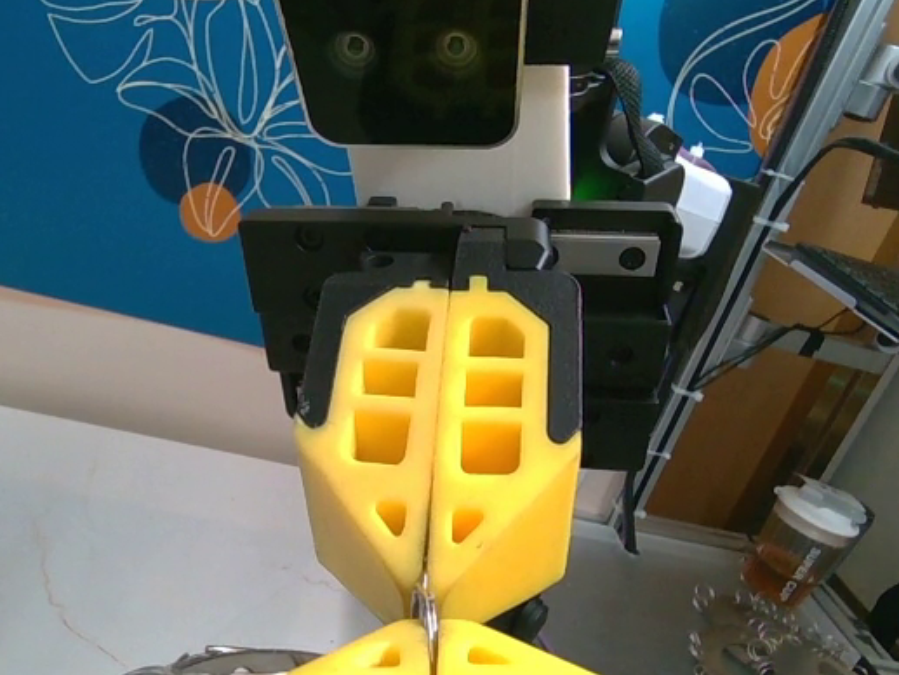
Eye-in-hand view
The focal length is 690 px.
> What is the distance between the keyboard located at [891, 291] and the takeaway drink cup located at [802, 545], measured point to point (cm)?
They're about 30.1 cm apart.
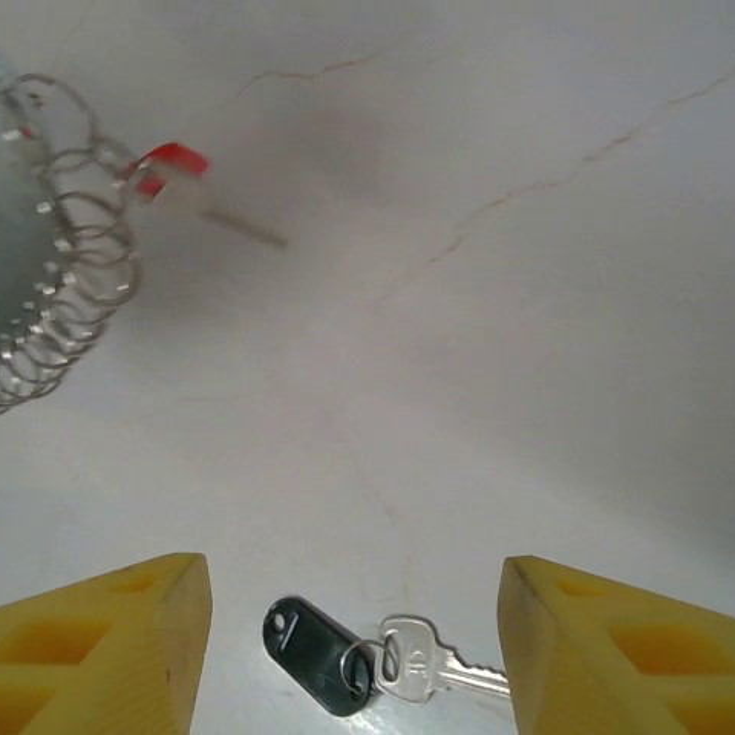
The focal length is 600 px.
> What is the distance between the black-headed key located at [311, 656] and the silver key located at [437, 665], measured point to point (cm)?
They're about 4.5 cm apart.
